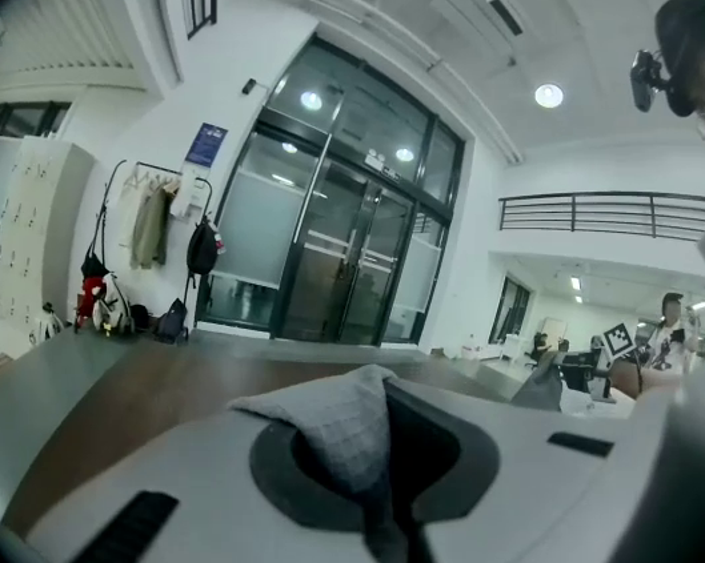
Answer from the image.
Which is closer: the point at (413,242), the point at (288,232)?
the point at (288,232)
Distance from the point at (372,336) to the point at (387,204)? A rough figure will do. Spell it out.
two hundred three centimetres
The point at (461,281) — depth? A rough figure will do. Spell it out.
three hundred forty centimetres
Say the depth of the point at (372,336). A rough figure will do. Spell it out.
three hundred ten centimetres
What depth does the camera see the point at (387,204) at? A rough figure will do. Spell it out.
two hundred eighty-three centimetres
